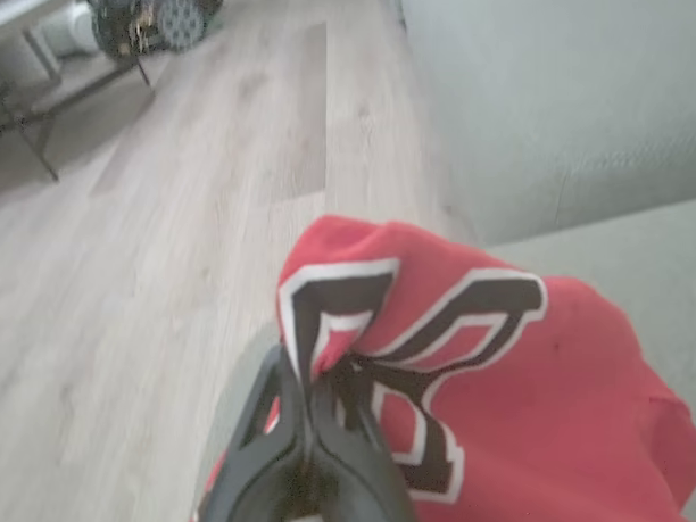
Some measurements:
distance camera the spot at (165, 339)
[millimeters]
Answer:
The depth is 1006 mm.
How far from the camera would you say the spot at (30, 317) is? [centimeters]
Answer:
Somewhere near 118.5 cm.
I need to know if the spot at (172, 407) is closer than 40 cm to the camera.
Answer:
No.
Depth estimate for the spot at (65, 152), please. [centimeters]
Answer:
About 193.1 cm from the camera.
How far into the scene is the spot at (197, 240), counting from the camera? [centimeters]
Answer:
That's 123.6 cm.
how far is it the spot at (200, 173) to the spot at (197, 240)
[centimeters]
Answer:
It's about 32.0 cm.
